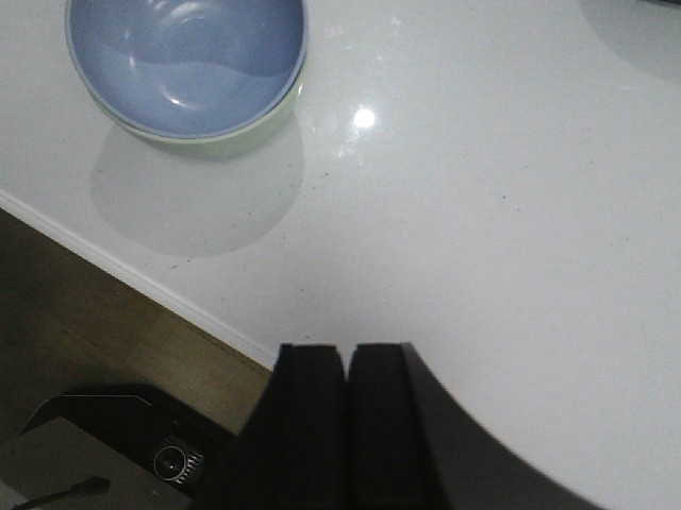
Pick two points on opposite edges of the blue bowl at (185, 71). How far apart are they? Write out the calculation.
True span ≈ 12.2 cm
Edge pixels: (78, 70), (300, 70)
Apparent span = 300 - 78 = 222 px
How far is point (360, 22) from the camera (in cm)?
39.5
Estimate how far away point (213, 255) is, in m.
0.33
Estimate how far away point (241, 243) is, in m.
0.33
